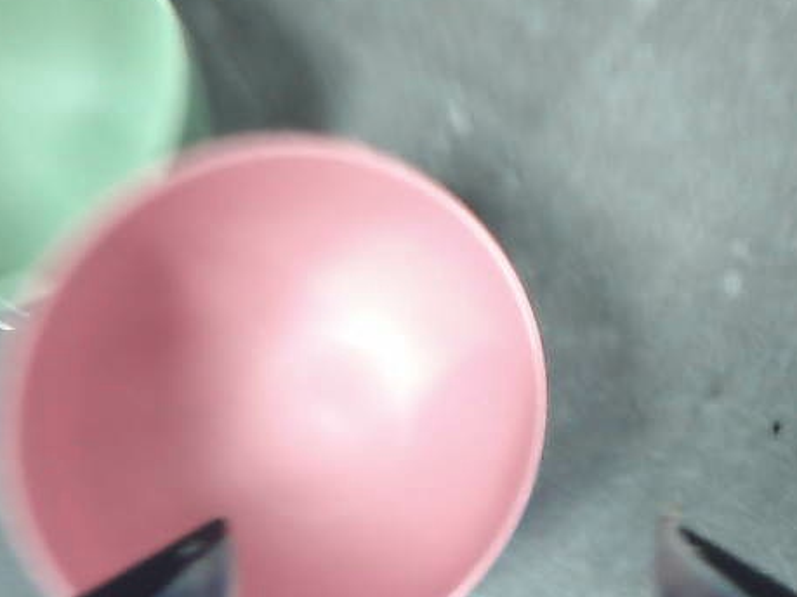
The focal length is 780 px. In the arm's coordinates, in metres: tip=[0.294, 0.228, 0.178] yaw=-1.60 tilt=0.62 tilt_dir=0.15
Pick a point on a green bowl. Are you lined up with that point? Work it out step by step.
Green bowl: at (7, 122)
Going straight down, the gripper lands at: (494, 560)
Gap right in the image: about -0.198 m
Gap up in the image: about 0.174 m
Image right, in the arm's axes = (cos(yaw), sin(yaw)) = (cos(-1.60), sin(-1.60)) = (-0.029, -1.000)
Image up, in the arm's axes = (-sin(yaw), cos(yaw)) = (1.000, -0.029)
Move = gap right * image right + gap up * image up = -0.198 * (-0.029, -1.000) + 0.174 * (1.000, -0.029) = (0.180, 0.193) m
Goal = tip + move = (0.294, 0.228) + (0.180, 0.193) = (0.474, 0.421) m
Length of the move = sqrt(0.180^2 + 0.193^2) = 0.264 m
Lined up (within 0.02 m)? 0.264 >= 0.02, so no
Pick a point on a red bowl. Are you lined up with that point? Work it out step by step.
Red bowl: at (275, 401)
Going straight down, the gripper lands at: (494, 560)
Gap right in the image: about -0.079 m
Gap up in the image: about 0.056 m
Image right, in the arm's axes = (cos(yaw), sin(yaw)) = (cos(-1.60), sin(-1.60)) = (-0.029, -1.000)
Image up, in the arm's axes = (-sin(yaw), cos(yaw)) = (1.000, -0.029)
Move = gap right * image right + gap up * image up = -0.079 * (-0.029, -1.000) + 0.056 * (1.000, -0.029) = (0.058, 0.077) m
Goal = tip + move = (0.294, 0.228) + (0.058, 0.077) = (0.352, 0.305) m
Length of the move = sqrt(0.058^2 + 0.077^2) = 0.096 m
Lined up (within 0.02 m)? 0.096 >= 0.02, so no
